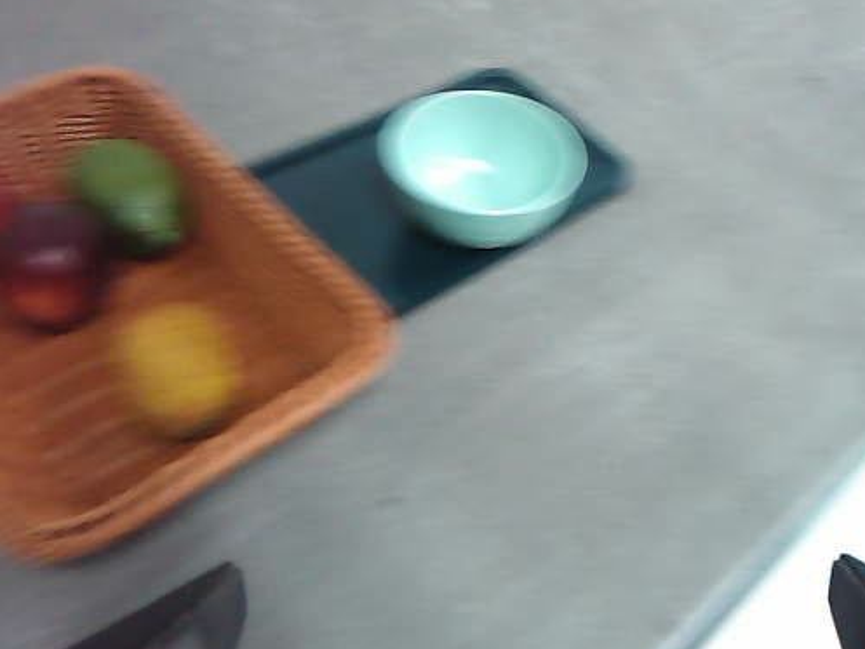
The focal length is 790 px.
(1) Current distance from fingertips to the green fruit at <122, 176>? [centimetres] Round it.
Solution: 42cm.
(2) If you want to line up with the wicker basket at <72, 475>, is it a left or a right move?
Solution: Left.
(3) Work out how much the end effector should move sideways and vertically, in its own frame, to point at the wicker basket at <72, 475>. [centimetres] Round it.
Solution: 23cm to the left, 11cm down.
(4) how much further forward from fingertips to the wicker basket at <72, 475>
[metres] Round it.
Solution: 0.25m.
